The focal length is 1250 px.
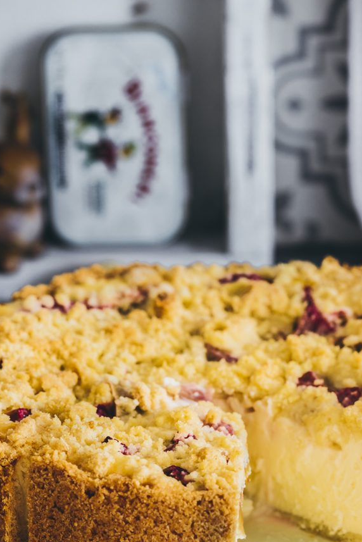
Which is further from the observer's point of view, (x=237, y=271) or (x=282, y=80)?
(x=282, y=80)

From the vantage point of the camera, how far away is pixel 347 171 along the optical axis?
3608 millimetres

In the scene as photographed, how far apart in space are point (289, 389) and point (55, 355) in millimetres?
398

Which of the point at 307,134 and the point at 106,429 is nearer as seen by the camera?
the point at 106,429

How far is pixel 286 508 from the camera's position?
2076 mm

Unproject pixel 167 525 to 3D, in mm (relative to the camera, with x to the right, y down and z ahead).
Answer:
(-19, 348, 1688)

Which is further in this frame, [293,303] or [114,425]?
[293,303]

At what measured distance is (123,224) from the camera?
3.48 metres

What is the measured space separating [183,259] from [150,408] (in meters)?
1.49

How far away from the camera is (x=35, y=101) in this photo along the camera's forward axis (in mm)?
3539

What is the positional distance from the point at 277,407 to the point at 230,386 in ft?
0.28

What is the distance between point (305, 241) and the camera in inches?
145

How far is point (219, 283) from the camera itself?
240cm

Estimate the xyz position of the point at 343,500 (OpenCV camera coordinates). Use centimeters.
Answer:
(26, 37, 198)

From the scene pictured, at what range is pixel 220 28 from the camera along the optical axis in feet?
11.4

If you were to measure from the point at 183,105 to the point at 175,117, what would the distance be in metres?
0.04

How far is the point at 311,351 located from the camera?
212 centimetres

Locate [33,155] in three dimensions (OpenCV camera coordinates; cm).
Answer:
(-39, -30, 334)

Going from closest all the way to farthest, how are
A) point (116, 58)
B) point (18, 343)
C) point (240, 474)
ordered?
point (240, 474), point (18, 343), point (116, 58)

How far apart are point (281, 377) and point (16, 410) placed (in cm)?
46

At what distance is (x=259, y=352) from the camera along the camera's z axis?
2.12 metres

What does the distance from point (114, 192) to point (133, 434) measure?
1.70 metres

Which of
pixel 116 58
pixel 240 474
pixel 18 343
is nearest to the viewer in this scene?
pixel 240 474
